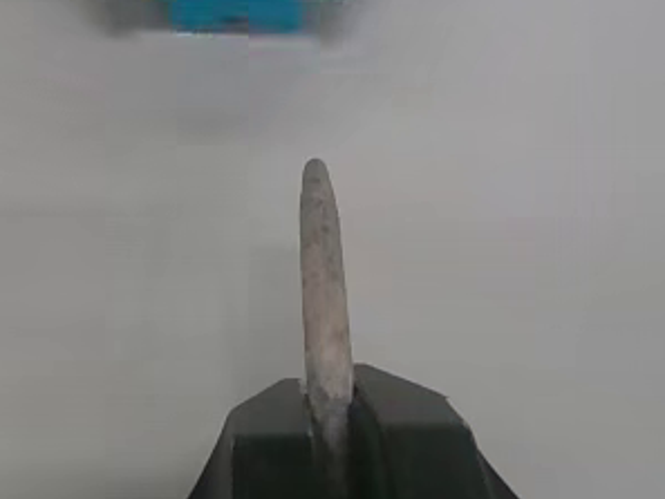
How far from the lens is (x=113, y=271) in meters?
0.128

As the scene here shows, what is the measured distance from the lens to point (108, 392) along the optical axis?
0.119 metres

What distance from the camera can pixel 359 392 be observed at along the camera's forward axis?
8.7 cm

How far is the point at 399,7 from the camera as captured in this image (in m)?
0.152

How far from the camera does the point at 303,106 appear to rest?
0.472 feet

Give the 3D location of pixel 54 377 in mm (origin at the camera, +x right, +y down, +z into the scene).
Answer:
(-39, 18, 120)

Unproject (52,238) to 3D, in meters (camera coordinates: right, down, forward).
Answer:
(-0.042, -0.002, 0.130)

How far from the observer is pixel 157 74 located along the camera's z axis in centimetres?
14.4

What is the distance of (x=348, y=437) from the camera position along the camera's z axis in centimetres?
8.4

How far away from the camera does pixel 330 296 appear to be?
3.84 inches

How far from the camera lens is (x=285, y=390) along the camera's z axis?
0.092m
